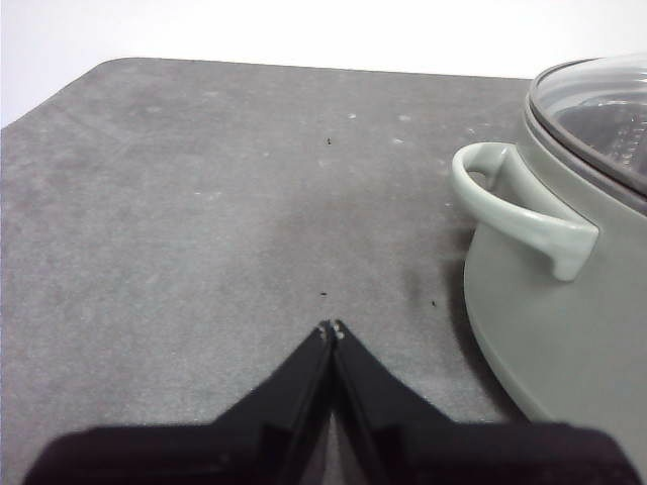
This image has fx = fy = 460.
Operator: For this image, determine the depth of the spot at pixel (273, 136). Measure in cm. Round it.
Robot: about 51 centimeters
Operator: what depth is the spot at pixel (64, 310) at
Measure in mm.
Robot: about 280 millimeters
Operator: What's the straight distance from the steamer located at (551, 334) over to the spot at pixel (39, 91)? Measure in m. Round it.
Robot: about 0.84 meters
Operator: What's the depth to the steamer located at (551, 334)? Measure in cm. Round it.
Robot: about 19 centimeters
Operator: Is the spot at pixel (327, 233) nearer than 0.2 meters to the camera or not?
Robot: no
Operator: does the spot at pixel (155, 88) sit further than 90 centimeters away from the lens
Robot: no
